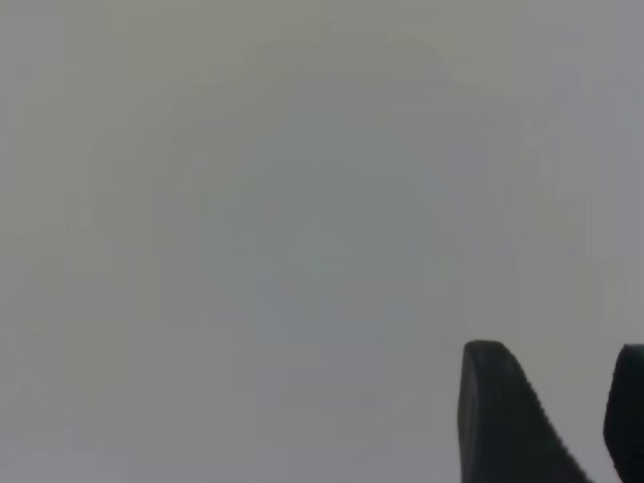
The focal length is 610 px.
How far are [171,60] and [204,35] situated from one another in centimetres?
1.8

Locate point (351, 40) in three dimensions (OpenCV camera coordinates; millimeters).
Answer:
(11, -95, 283)

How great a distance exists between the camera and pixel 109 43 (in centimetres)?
26.9

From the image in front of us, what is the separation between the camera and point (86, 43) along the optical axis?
267 millimetres

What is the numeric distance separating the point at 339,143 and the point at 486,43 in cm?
8.2

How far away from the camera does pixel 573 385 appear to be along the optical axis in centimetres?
32.5

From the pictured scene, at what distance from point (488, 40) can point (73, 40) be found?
18.5 cm

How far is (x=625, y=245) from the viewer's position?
1.034 ft

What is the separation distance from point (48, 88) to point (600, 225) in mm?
265

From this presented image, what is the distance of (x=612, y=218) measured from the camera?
12.19 inches

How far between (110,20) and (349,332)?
17.9cm

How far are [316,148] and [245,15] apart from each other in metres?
0.07

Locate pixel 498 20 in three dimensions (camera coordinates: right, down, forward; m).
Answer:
(0.078, -0.106, 0.287)

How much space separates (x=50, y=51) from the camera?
26.6cm

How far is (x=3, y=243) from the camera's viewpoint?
0.28 metres

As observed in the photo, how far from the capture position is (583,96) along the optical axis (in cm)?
29.4

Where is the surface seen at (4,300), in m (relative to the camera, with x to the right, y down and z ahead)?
(-0.149, 0.024, 0.286)

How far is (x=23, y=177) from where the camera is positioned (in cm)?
27.6
